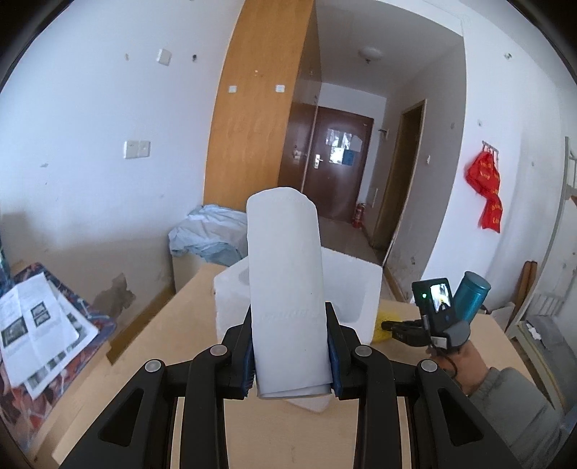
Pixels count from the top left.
The teal canister @ column 472, row 296 is how far from the camera? Reply in plain English.
As far as I can tell, the teal canister @ column 472, row 296 is 385 mm from the camera.
Compared with the white foam roll @ column 287, row 289, is the white foam box @ column 355, row 289 closer to the camera? Yes or no?
no
Can you measure the light wooden table @ column 162, row 336 to the teal canister @ column 472, row 296? Reply in plain English.
The teal canister @ column 472, row 296 lies at a distance from the light wooden table @ column 162, row 336 of about 657 mm.
Please estimate how far the white foam roll @ column 287, row 289 lies from the white foam box @ column 355, row 289. Reply in plain English.
The white foam roll @ column 287, row 289 and the white foam box @ column 355, row 289 sit about 256 mm from each other.
Report the depth value at the light wooden table @ column 162, row 336. Reply in plain English.
In camera coordinates, the light wooden table @ column 162, row 336 has a depth of 316 mm.
